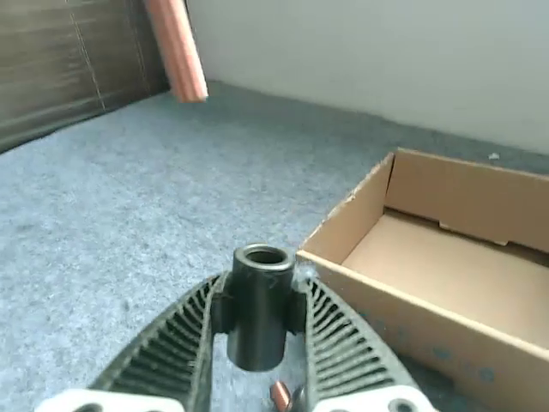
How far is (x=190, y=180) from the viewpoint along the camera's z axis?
428 mm

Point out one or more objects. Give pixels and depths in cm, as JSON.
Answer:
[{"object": "black sleeve", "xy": [258, 302], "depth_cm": 11.1}, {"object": "box", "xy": [455, 258], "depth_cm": 28.9}]

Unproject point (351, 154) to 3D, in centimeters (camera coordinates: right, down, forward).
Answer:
(7.6, -6.0, 44.1)

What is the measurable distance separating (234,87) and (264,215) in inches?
15.70

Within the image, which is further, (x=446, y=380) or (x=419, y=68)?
(x=419, y=68)

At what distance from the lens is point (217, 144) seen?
19.70 inches

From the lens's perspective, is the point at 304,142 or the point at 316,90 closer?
the point at 304,142

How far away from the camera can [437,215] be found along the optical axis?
315 mm

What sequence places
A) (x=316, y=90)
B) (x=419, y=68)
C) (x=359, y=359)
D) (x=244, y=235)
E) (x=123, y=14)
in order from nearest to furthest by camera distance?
(x=359, y=359) < (x=244, y=235) < (x=419, y=68) < (x=316, y=90) < (x=123, y=14)

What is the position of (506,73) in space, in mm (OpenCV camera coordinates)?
(224, -134, 391)

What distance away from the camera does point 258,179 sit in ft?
1.36

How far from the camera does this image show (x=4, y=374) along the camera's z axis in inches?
9.65

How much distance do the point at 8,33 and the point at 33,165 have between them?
189 mm

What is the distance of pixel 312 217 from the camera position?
0.35m

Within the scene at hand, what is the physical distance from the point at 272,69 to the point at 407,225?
15.26 inches

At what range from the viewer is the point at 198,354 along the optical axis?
8.9 cm

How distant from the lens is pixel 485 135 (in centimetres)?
43.5

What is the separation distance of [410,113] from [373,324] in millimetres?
336
